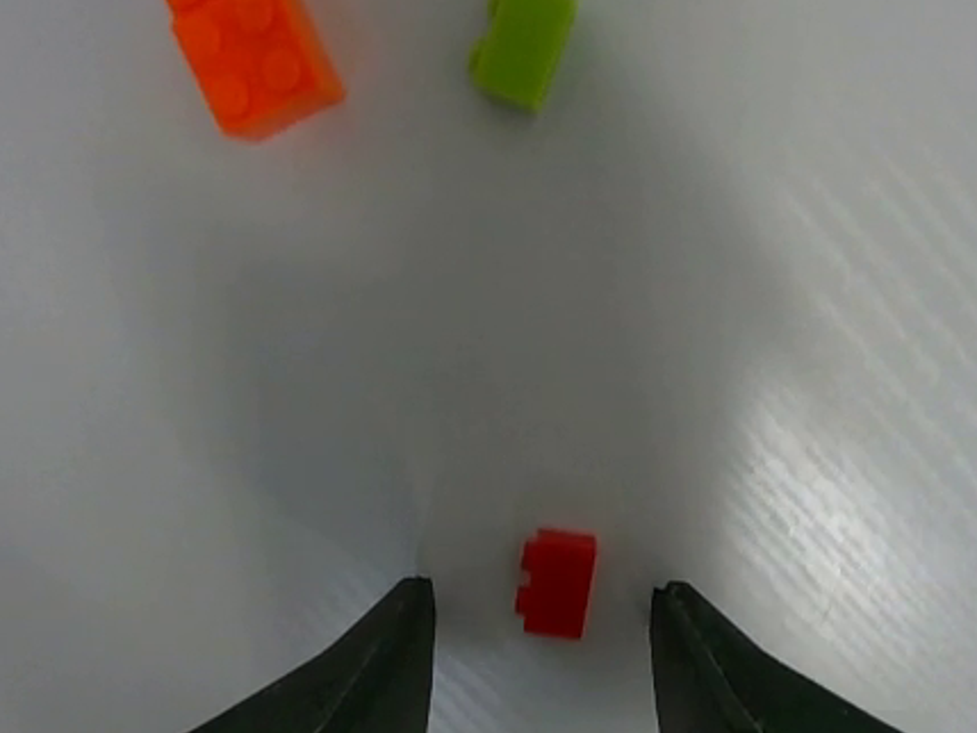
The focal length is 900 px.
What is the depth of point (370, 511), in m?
0.15
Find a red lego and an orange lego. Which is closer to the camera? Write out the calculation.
Red lego: pixel (559, 558), depth ≈ 14.5 cm
Orange lego: pixel (247, 33), depth ≈ 12.0 cm
Comparison: 12.0 < 14.5
Closer to the camera: orange lego
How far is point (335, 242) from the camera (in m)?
0.14
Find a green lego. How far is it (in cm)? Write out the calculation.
Location: (513, 62)
Edge pixels: (491, 29), (560, 52)
Span in pixels = √((560 - 491)² + (52 - 29)²) = 73 px
Physical span ≈ 1.0 cm
Distance from the camera = focal length × physical span / span in pixels = 900 × 1.0 / 73 = 12.3 cm
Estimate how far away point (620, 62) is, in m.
0.13
